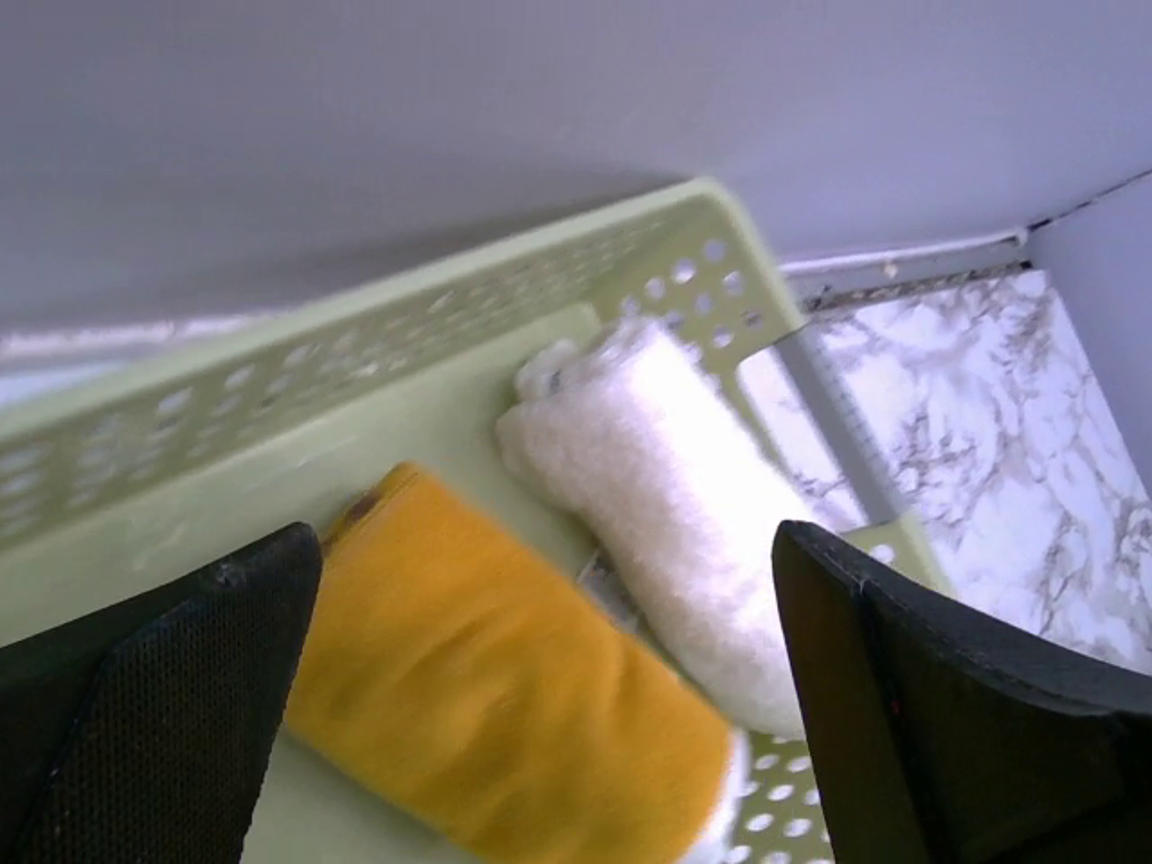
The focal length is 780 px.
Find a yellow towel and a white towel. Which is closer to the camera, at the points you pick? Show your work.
Yellow towel: pixel (477, 697), depth ~ 20.3 cm
White towel: pixel (630, 445), depth ~ 23.5 cm
Comparison: 20.3 < 23.5
Closer to the camera: yellow towel
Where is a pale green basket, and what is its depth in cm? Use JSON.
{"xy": [53, 504], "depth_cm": 17.0}
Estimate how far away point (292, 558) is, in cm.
13.4
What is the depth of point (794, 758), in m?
0.273
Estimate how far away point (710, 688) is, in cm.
26.3
